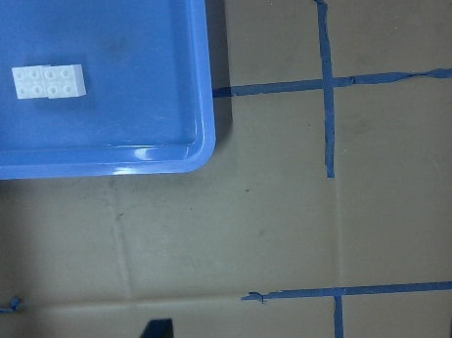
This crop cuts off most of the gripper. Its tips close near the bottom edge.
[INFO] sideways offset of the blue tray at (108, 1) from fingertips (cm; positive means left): 18.2
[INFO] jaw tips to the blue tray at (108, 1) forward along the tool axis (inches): 12.3
